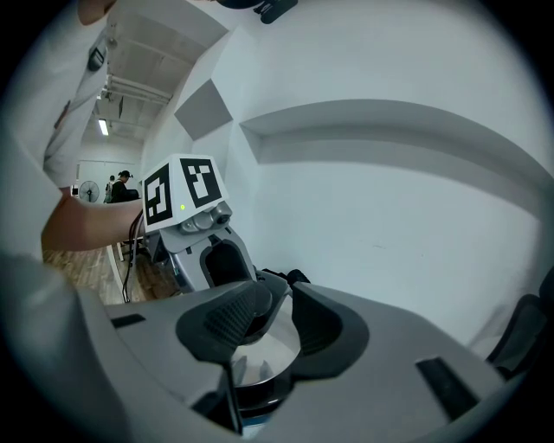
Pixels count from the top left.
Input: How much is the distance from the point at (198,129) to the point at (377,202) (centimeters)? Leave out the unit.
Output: 91.0
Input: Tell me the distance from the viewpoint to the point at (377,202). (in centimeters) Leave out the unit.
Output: 38.7
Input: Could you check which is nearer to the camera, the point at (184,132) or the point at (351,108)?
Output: point at (351,108)
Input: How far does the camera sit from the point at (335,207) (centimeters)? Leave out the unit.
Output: 46.6
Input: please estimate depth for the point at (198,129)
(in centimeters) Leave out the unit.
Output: 56.8
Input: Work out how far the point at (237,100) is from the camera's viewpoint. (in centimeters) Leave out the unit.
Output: 44.1
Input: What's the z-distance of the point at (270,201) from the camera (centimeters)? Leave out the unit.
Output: 61.3
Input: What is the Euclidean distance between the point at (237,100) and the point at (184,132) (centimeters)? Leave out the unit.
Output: 79.5
